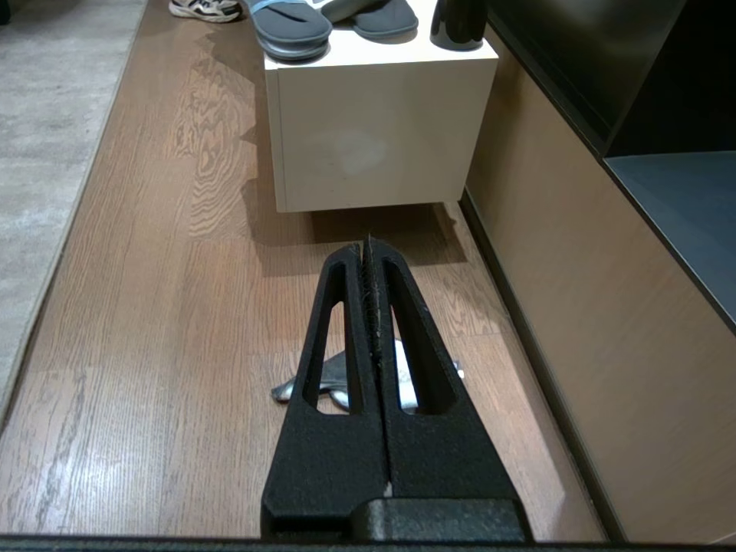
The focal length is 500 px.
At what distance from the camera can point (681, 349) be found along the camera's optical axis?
570 mm

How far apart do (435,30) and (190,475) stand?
821 millimetres

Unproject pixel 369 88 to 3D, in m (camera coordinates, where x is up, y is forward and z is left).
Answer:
(0.311, 0.813, 0.002)

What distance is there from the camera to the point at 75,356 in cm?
82.6

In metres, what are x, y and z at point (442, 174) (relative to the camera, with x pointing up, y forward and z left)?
(0.201, 0.978, -0.140)

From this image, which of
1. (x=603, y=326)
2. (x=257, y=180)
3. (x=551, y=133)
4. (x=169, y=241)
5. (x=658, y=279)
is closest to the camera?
(x=658, y=279)

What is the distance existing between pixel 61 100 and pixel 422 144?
1.130 m

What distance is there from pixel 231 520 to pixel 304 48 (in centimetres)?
71.8

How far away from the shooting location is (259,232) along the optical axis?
1.077 metres

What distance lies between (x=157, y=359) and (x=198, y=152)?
2.079 feet

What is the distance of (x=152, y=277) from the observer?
3.162ft

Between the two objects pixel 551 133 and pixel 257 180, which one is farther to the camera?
pixel 257 180

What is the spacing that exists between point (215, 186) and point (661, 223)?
0.931m

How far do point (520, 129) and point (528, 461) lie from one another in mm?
550

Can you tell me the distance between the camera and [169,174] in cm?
118.5

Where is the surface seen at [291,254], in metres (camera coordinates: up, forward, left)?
(0.049, 1.043, 0.168)

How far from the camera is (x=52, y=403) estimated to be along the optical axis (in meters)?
0.766

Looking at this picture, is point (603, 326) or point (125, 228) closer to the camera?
point (603, 326)

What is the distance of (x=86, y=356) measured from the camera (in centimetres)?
83.0

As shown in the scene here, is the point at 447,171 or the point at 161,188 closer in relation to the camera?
the point at 447,171

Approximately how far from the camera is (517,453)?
0.800 m

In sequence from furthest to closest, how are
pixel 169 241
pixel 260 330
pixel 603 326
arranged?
pixel 169 241 → pixel 260 330 → pixel 603 326

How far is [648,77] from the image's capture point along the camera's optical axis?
0.623 meters
